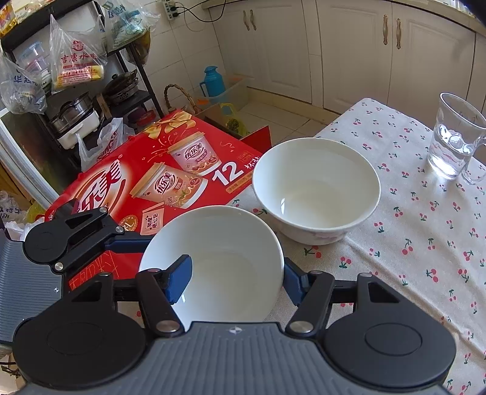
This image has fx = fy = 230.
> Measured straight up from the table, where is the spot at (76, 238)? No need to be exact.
It's 3 inches up.
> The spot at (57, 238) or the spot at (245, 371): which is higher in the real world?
The spot at (245, 371) is higher.
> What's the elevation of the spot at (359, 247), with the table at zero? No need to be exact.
It's 0 inches up.
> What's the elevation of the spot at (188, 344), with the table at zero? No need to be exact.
Its height is 5 inches.
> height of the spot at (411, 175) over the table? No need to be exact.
It's 0 inches up.
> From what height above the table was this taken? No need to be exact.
It's 8 inches up.
